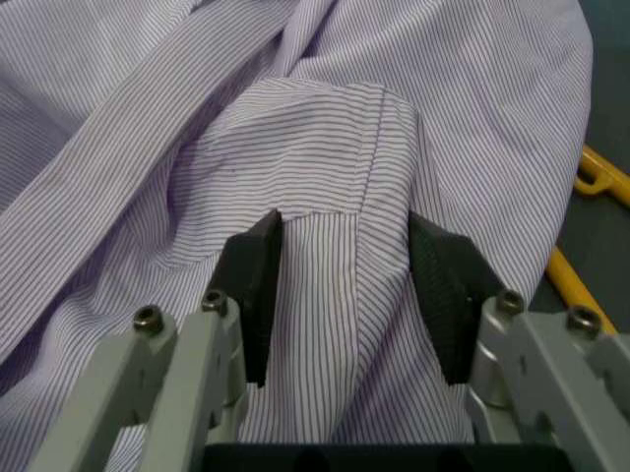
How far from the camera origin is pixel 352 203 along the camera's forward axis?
0.457 ft

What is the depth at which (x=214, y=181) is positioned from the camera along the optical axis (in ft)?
0.566

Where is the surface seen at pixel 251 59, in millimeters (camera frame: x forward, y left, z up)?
(182, 34, 75)

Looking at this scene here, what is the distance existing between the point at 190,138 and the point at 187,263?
51 mm

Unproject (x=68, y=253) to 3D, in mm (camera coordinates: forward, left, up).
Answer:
(153, 117, -6)

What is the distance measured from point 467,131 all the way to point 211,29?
0.147 metres

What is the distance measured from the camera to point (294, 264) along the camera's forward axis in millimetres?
136

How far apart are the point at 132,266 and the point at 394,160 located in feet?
0.454

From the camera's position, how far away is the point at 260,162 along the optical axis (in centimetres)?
16.5

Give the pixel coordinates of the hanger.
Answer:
[576,284]

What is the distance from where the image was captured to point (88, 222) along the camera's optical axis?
0.511ft

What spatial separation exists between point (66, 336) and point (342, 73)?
170 millimetres

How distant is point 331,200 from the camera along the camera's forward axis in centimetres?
14.3

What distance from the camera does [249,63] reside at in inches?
7.22

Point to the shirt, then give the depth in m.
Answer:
(325, 147), 0.153 m

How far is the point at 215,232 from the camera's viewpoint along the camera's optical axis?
6.46 inches
